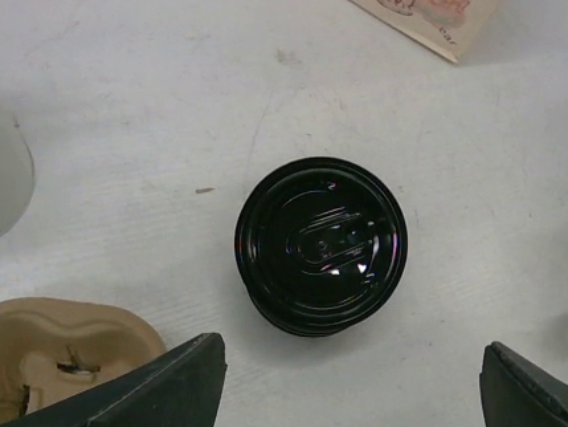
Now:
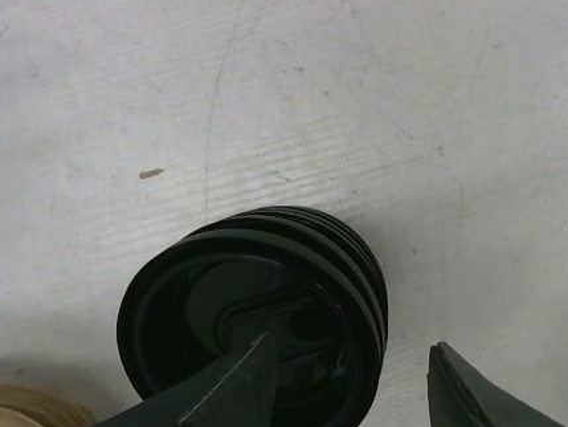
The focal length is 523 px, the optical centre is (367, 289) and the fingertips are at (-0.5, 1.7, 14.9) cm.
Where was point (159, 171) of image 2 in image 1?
[210, 189]
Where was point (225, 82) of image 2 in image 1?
[260, 138]
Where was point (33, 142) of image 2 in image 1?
[118, 164]
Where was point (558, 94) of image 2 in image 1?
[467, 161]
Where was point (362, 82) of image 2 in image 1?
[348, 145]
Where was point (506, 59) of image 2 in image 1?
[434, 139]
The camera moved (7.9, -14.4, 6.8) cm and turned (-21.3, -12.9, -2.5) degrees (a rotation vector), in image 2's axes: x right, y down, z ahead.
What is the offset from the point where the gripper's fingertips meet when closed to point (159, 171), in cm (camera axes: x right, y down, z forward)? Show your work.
Match in image 1: (210, 189)
Lens distortion: small
Corrected for the turn = (210, 189) rotated by (21.3, 12.9, 2.5) degrees = (329, -35)
Parallax in y = -35 − 171 = -206 px
Pixels from centre = -35 − 289 = -324 px
Depth = (focal length × move down − pixels from centre × move ahead) / parallax = (523 × (-14.4) − (-324) × 6.8) / (-206) = (-7531.2 − (-2203.2)) / (-206) = -5328 / (-206) = 25.9 cm
Right of the camera = (x − centre x) × depth / focal length = (159 − 367) × 25.9 / 523 = -10.3 cm
Down from the camera = (y − centre y) × depth / focal length = (171 − 289) × 25.9 / 523 = -5.8 cm
Offset = (right, down, depth) − fingertips = (-10.3, -5.8, 25.9) − (-0.5, 1.7, 14.9) = (-9.8, -7.5, 11.0) cm
Between the fingers? no
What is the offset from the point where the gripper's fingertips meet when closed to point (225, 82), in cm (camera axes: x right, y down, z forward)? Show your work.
Match in image 1: (260, 138)
Lens distortion: small
Corrected for the turn = (260, 138) rotated by (21.3, 12.9, 2.5) degrees = (384, -108)
Parallax in y = -108 − 82 = -190 px
Pixels from centre = -108 − 289 = -397 px
Depth = (focal length × move down − pixels from centre × move ahead) / parallax = (523 × (-14.4) − (-397) × 6.8) / (-190) = (-7531.2 − (-2699.6)) / (-190) = -4831.6 / (-190) = 25.4 cm
Right of the camera = (x − centre x) × depth / focal length = (225 − 367) × 25.4 / 523 = -6.9 cm
Down from the camera = (y − centre y) × depth / focal length = (82 − 289) × 25.4 / 523 = -10.1 cm
Offset = (right, down, depth) − fingertips = (-6.9, -10.1, 25.4) − (-0.5, 1.7, 14.9) = (-6.4, -11.8, 10.5) cm
Between the fingers? no
